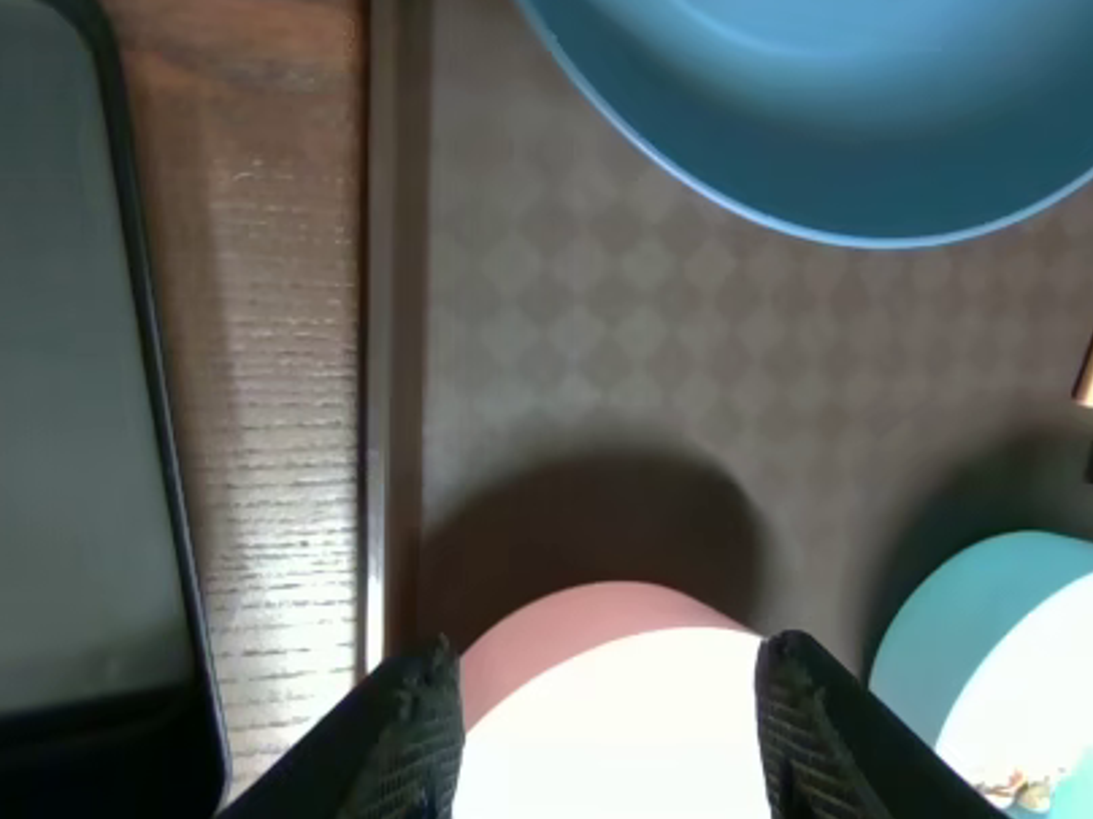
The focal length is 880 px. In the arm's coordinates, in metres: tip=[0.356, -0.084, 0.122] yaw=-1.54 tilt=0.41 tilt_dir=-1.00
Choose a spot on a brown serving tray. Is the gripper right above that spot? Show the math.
Brown serving tray: at (712, 406)
Going straight down, the gripper lands at: (411, 381)
Offset right in the picture ≈ 0.081 m
Offset up in the picture ≈ -0.013 m
Picture right, in the arm's axes = (cos(yaw), sin(yaw)) = (cos(-1.54), sin(-1.54)) = (0.031, -1.000)
Picture up, in the arm's axes = (-sin(yaw), cos(yaw)) = (1.000, 0.031)
Move = offset right × picture right + offset up × picture up = 0.081 × (0.031, -1.000) + (-0.013) × (1.000, 0.031) = (-0.010, -0.081) m
Target = tip + move = (0.356, -0.084) + (-0.010, -0.081) = (0.346, -0.165) m
Length of the move = √((-0.010)² + (-0.081)²) = 0.082 m
Lined up (within 0.02 m)? 0.082 ≥ 0.02, so no
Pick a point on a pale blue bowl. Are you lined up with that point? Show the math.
Pale blue bowl: at (1091, 623)
Going straight down, the gripper lands at: (411, 381)
Offset right in the picture ≈ 0.216 m
Offset up in the picture ≈ -0.097 m
Picture right, in the arm's axes = (cos(yaw), sin(yaw)) = (cos(-1.54), sin(-1.54)) = (0.031, -1.000)
Picture up, in the arm's axes = (-sin(yaw), cos(yaw)) = (1.000, 0.031)
Move = offset right × picture right + offset up × picture up = 0.216 × (0.031, -1.000) + (-0.097) × (1.000, 0.031) = (-0.090, -0.219) m
Target = tip + move = (0.356, -0.084) + (-0.090, -0.219) = (0.266, -0.303) m
Length of the move = √((-0.090)² + (-0.219)²) = 0.237 m
Lined up (within 0.02 m)? 0.237 ≥ 0.02, so no
